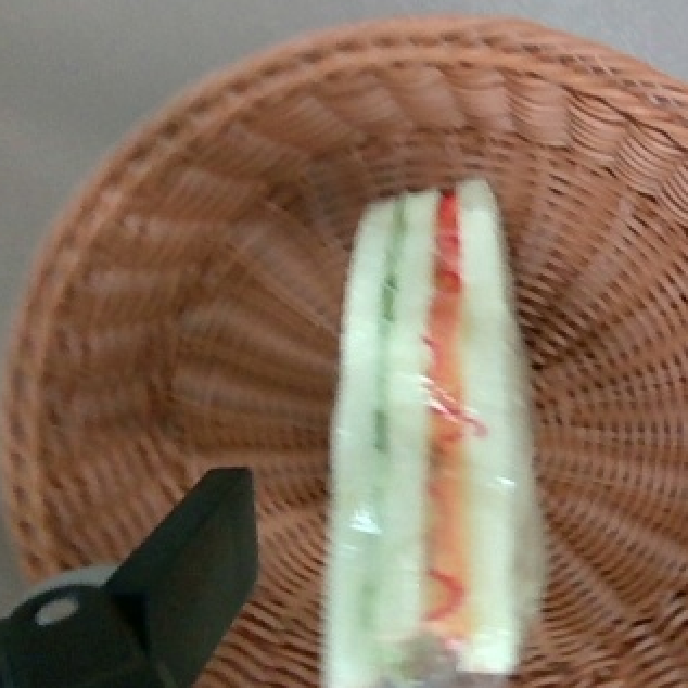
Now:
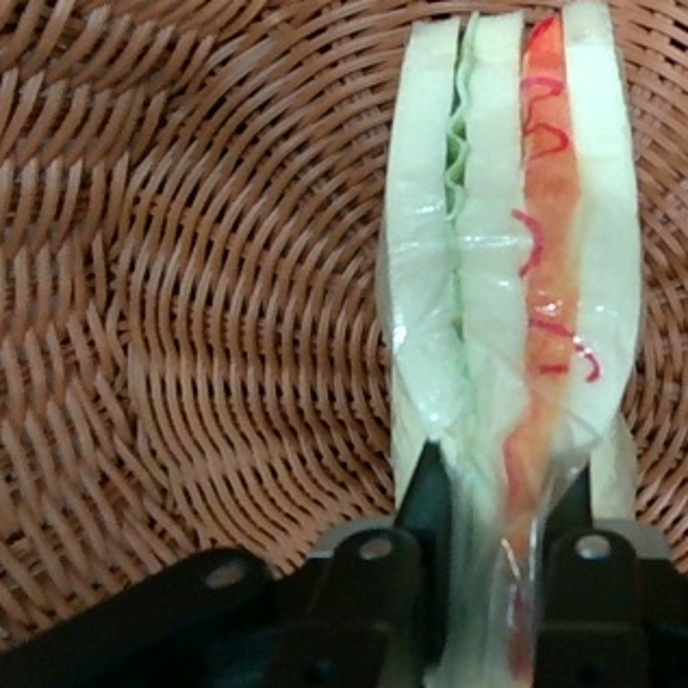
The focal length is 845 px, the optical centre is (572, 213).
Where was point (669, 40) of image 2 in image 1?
[549, 189]
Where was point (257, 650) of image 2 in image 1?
on the gripper
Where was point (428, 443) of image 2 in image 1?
moved
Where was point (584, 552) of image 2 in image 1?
on the gripper
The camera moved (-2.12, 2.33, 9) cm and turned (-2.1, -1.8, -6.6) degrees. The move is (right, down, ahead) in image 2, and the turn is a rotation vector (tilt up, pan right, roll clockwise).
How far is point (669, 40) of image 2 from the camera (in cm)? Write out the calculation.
In image 1: (549, 189)
Lens distortion: small
Without the rotation = (549, 189) rotated by (2.1, 1.8, 6.6) degrees = (580, 157)
Shift in y = 157 - 40 = 117 px
Pixels from centre = 157 - 213 = -56 px
Depth = (focal length * move down - pixels from centre * move ahead) / shift = (845 * 2.33 - (-56) * 9) / 117 = (1968.85 - (-504)) / 117 = 2472.85 / 117 = 21.1 cm
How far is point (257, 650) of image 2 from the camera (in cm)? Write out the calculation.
In image 1: it moves with the camera, so can't triangulate
Estimated depth ≈ 10.5 cm
